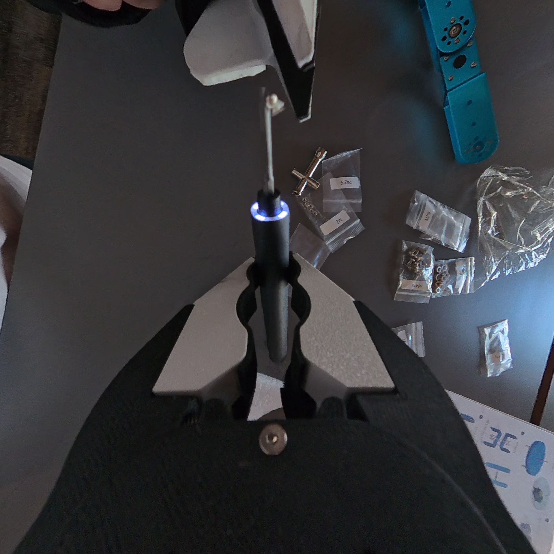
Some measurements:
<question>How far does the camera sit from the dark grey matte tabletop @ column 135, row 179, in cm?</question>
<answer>17.7 cm.</answer>
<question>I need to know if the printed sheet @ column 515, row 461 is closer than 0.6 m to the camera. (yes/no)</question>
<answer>Yes.</answer>
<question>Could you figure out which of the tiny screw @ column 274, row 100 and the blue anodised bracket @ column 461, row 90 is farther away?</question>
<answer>The blue anodised bracket.</answer>
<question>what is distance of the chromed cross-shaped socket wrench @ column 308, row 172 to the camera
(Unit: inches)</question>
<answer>8.0 in.</answer>
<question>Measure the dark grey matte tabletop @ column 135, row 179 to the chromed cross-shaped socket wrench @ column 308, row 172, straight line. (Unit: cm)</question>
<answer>13.9 cm.</answer>
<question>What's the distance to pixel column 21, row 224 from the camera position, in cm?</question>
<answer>16.3 cm.</answer>
